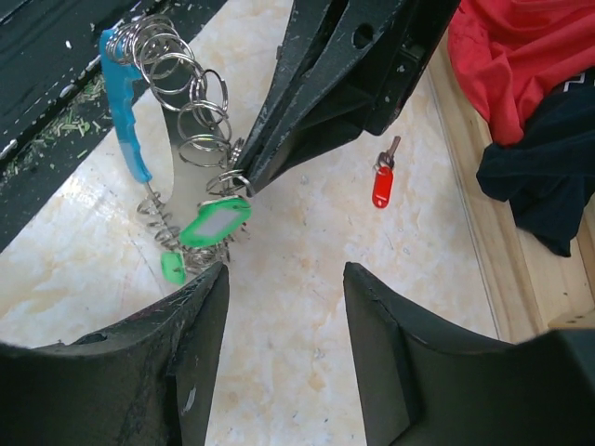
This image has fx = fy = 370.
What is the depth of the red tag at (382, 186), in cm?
43.2
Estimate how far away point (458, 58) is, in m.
0.412
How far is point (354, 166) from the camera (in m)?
0.400
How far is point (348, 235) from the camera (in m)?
0.384
